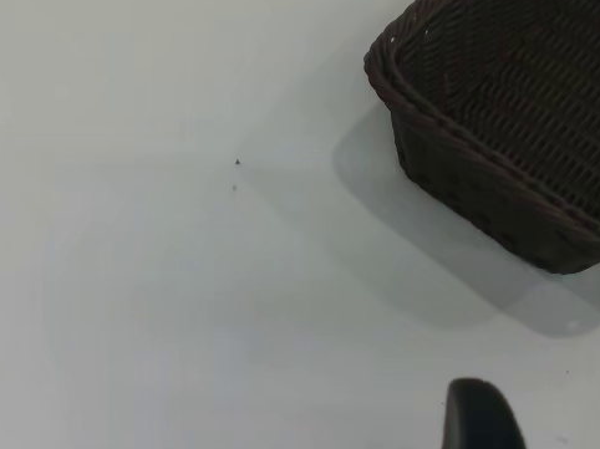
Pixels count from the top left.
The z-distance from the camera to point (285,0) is 0.585 metres.
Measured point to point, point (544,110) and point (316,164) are 0.159 metres apart.
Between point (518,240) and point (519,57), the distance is 0.159 metres.
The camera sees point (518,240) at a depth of 0.451 metres.
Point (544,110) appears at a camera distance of 0.522 metres.
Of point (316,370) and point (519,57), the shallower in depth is point (316,370).
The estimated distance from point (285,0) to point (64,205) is 0.229 metres.
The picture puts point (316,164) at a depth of 0.510 metres.
